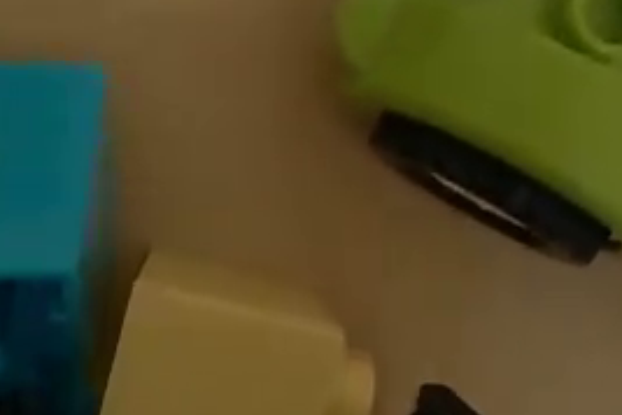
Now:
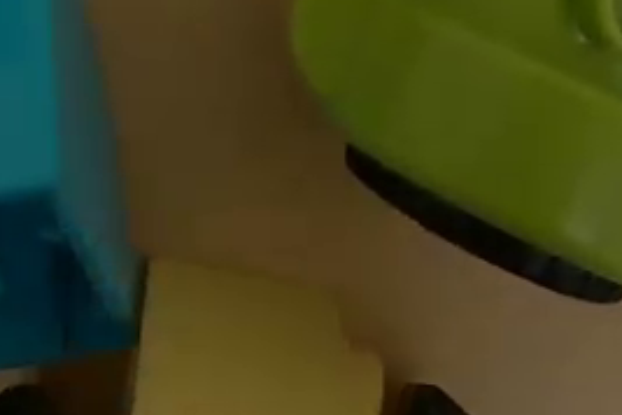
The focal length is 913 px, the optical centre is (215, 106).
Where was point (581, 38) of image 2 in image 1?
[558, 40]
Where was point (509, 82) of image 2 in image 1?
[501, 49]
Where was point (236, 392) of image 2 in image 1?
[266, 301]
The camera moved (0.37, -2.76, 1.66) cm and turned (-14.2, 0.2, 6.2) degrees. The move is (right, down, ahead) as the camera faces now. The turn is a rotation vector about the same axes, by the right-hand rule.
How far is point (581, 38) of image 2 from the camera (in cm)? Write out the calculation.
Same point in image 1: (558, 40)
Lens distortion: small
Corrected for the turn = (558, 40) rotated by (14.2, -0.2, -6.2) degrees = (551, -236)
Disparity in y = -236 - 38 = -274 px
Pixels from centre = -236 - 106 = -342 px
Depth = (focal length × move down - pixels from centre × move ahead) / disparity = (913 × (-2.76) - (-342) × 1.66) / (-274) = (-2519.88 - (-567.72)) / (-274) = -1952.16 / (-274) = 7.1 cm
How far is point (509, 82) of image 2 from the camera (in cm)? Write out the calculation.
Same point in image 1: (501, 49)
Lens distortion: small
Corrected for the turn = (501, 49) rotated by (14.2, -0.2, -6.2) degrees = (491, -219)
Disparity in y = -219 - 82 = -301 px
Pixels from centre = -219 - 106 = -325 px
Depth = (focal length × move down - pixels from centre × move ahead) / disparity = (913 × (-2.76) - (-325) × 1.66) / (-301) = (-2519.88 - (-539.5)) / (-301) = -1980.38 / (-301) = 6.6 cm
